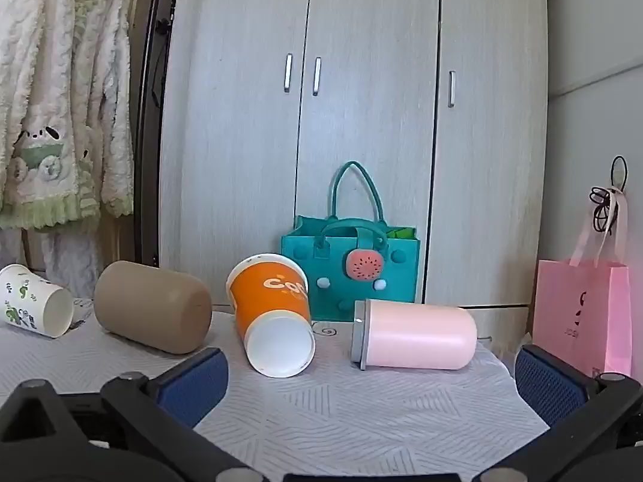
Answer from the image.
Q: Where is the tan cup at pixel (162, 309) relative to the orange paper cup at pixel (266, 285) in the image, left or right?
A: left
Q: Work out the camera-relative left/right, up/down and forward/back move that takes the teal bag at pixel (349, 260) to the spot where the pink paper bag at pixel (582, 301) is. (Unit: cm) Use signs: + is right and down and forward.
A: [51.0, 9.1, -1.8]
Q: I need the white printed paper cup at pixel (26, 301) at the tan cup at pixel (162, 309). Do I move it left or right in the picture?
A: right
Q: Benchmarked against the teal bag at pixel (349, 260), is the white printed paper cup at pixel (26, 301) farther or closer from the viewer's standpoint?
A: closer
